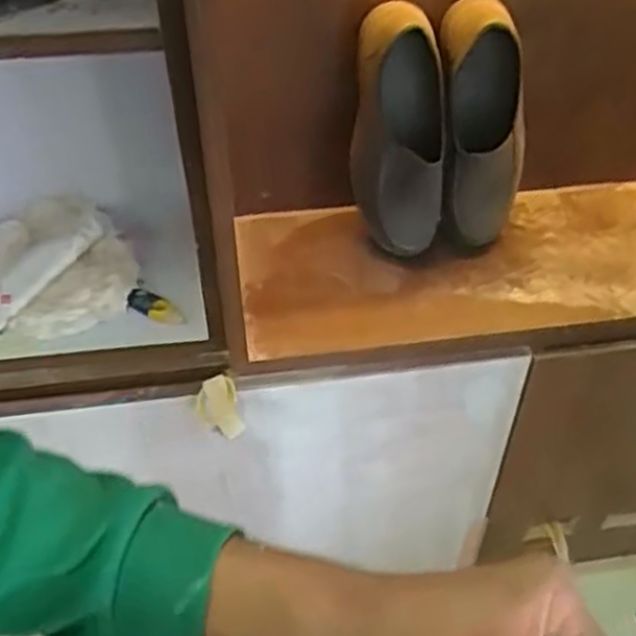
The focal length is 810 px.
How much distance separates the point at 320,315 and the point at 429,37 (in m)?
0.32

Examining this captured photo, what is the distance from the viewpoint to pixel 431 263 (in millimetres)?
1002

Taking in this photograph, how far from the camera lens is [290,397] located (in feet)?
3.00

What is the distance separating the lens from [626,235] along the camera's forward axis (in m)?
1.04

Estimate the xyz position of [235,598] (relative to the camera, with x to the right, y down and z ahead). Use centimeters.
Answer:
(-3.0, 10.2, 29.0)

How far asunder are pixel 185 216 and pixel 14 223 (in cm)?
19.9

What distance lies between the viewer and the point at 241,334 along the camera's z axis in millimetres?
912

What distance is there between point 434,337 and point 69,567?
65.5cm

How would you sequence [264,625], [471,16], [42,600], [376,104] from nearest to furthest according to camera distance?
[264,625] < [42,600] < [471,16] < [376,104]

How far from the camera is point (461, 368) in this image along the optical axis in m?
0.93

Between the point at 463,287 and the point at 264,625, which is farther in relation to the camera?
the point at 463,287

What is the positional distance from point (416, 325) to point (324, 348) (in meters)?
0.11

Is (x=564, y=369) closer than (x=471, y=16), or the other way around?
(x=471, y=16)

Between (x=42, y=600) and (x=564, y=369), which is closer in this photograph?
(x=42, y=600)

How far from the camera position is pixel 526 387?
3.192ft

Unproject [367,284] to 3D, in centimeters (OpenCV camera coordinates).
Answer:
(6.0, -4.0, 97.7)

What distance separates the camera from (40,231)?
984mm

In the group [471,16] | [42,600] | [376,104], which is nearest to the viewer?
[42,600]

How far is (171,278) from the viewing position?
3.509ft

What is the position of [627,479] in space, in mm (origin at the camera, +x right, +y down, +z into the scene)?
(462, 240, 1178)

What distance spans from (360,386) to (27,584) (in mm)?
633

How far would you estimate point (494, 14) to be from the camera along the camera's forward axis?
85.0cm

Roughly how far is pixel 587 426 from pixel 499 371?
0.718ft
